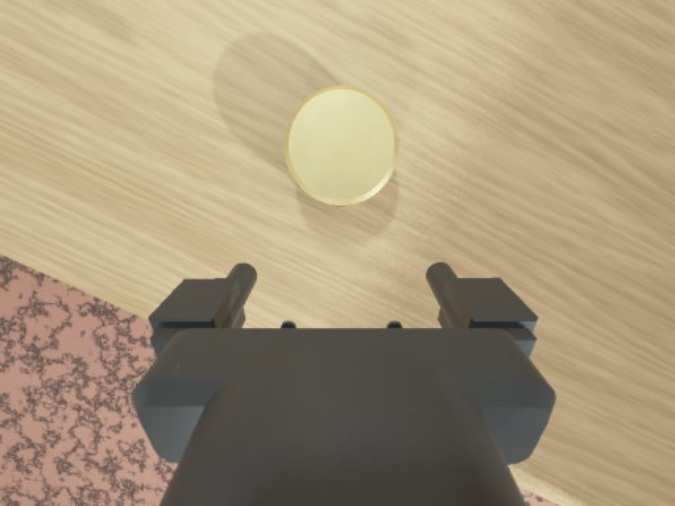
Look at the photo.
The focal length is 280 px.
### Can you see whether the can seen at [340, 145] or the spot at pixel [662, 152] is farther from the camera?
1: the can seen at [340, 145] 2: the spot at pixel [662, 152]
2

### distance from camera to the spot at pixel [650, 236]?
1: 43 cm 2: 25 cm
2

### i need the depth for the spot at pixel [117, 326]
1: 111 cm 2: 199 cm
1

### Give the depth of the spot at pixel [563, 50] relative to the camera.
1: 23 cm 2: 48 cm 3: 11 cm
1

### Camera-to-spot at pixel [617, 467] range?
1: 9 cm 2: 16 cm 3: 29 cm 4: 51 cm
3

